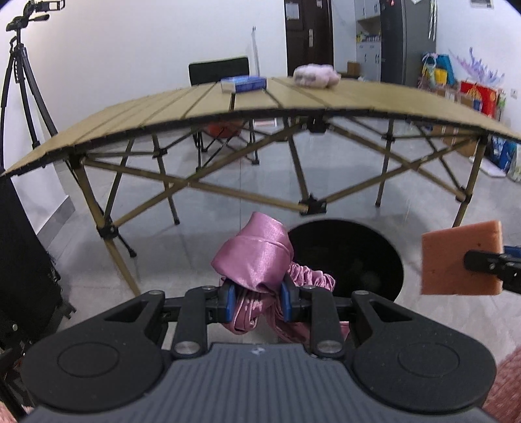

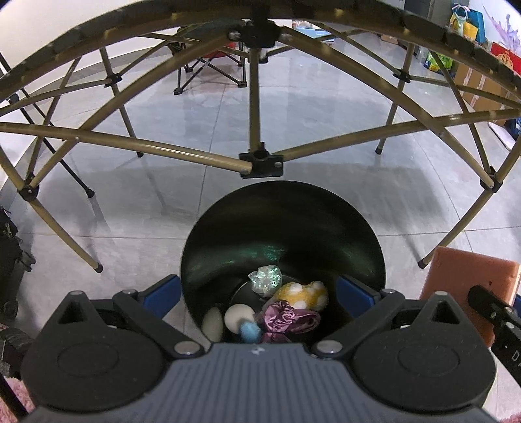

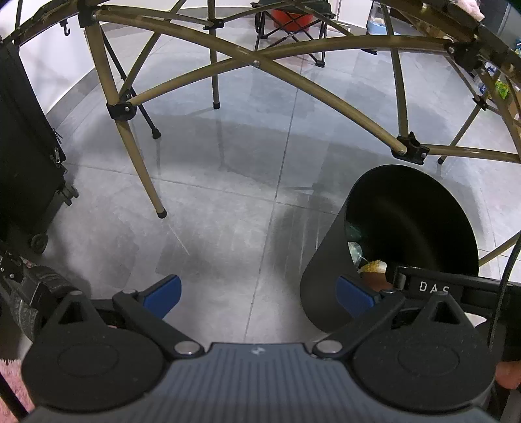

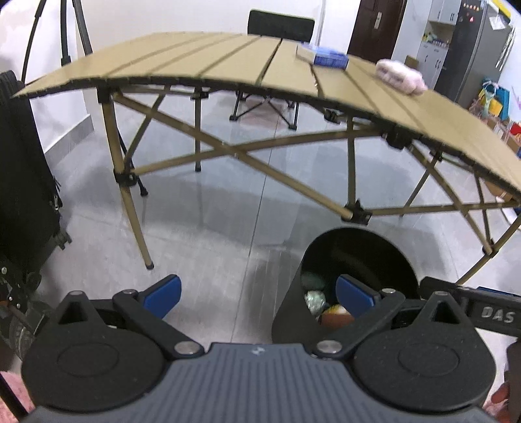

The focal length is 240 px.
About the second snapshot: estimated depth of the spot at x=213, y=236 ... 31.4 centimetres
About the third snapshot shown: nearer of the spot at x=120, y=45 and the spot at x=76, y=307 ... the spot at x=76, y=307
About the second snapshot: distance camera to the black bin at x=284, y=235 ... 39.8 centimetres
